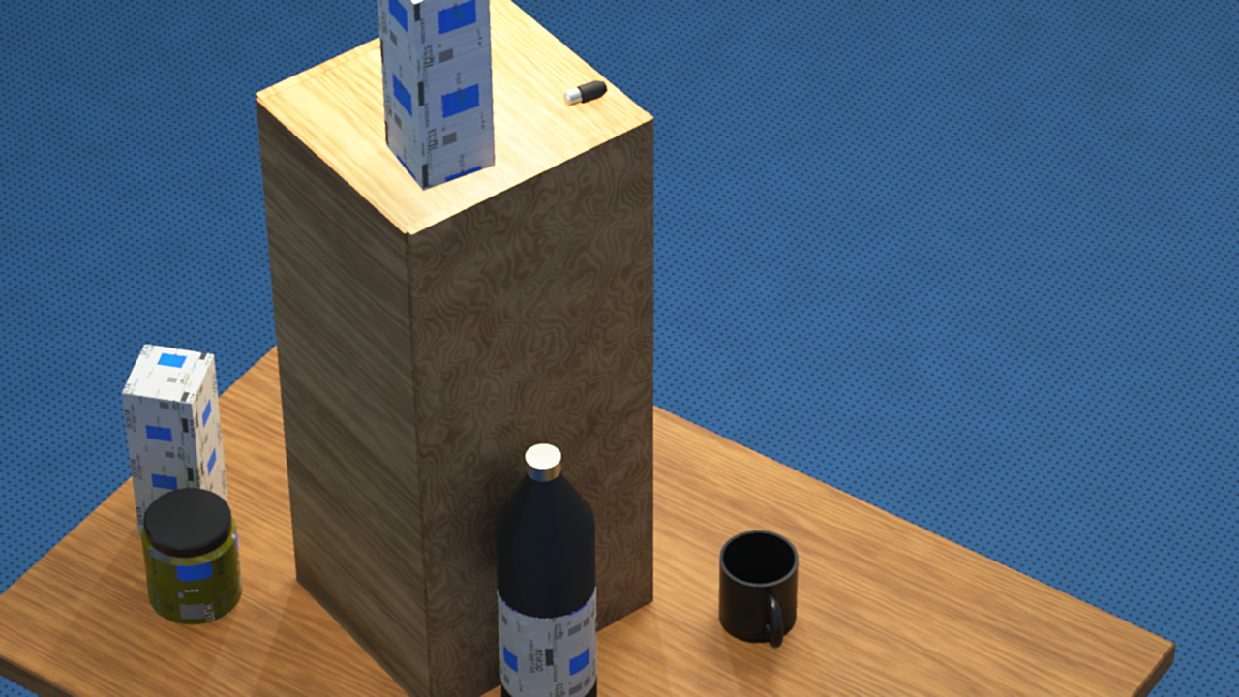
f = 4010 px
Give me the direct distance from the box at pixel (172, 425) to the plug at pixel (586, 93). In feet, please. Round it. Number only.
2
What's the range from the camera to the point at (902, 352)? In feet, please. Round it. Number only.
16
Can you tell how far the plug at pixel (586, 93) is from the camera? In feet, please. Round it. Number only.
11
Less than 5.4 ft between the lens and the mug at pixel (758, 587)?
No
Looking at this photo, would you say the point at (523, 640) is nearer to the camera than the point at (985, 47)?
Yes
